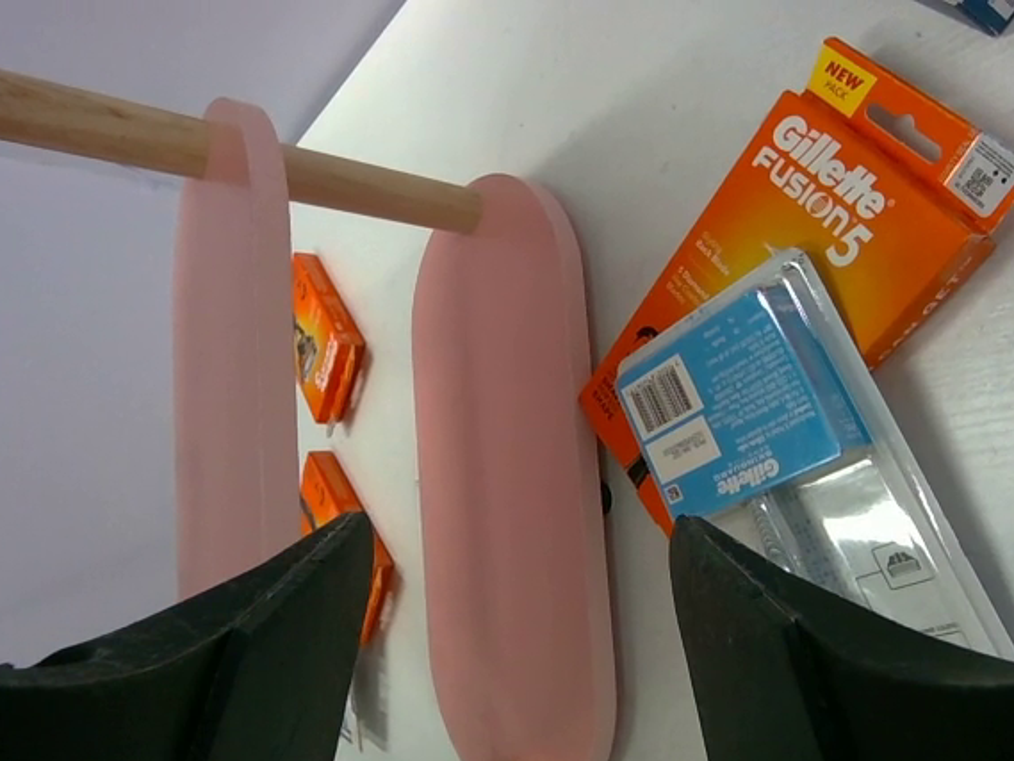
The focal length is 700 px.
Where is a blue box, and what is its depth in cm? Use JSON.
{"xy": [736, 401], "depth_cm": 26.8}
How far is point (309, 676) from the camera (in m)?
0.106
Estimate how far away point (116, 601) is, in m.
0.825
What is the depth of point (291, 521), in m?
0.276
